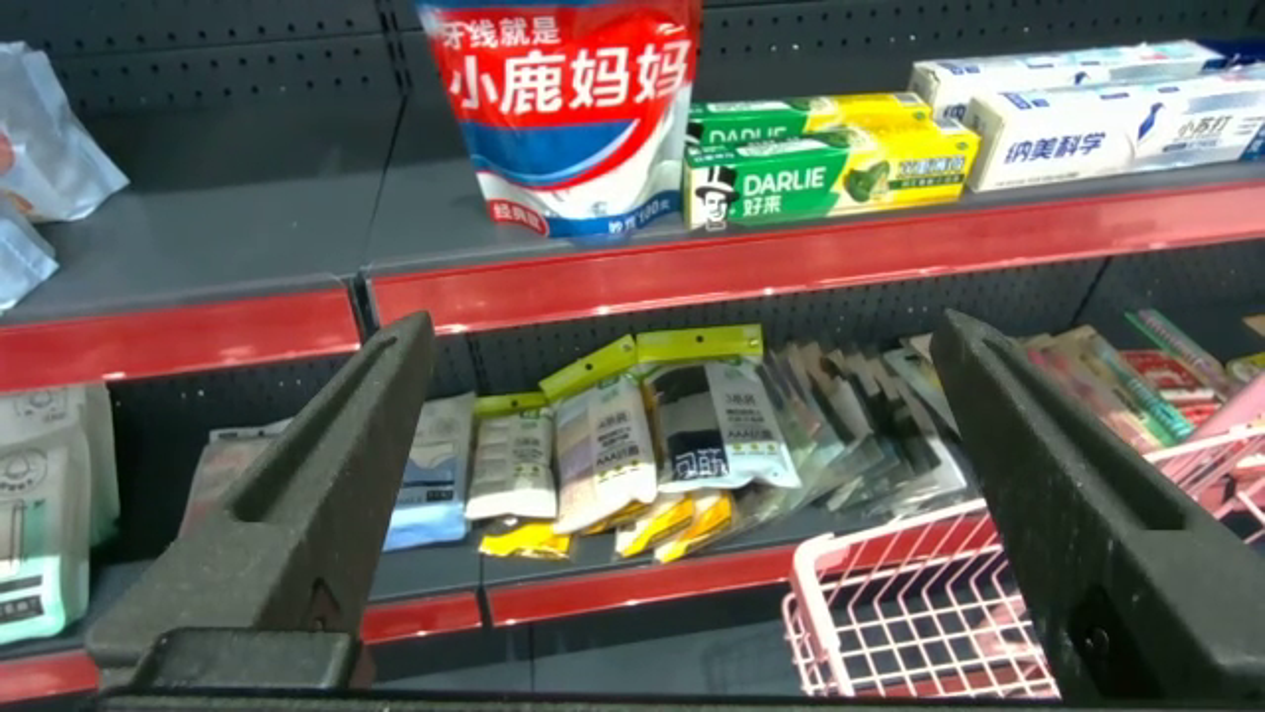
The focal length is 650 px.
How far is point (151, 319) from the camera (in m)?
0.386
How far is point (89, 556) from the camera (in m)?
0.728
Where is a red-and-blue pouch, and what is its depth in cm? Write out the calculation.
Pixel: (564, 109)
Opposite edges: (457, 119), (684, 119)
Apparent size = 684 - 457 = 227 px
Real size ~ 13.1 cm
Distance = focal length * real size / apparent size = 650 * 13.1 / 227 = 37.5 cm
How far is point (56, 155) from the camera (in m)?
0.441
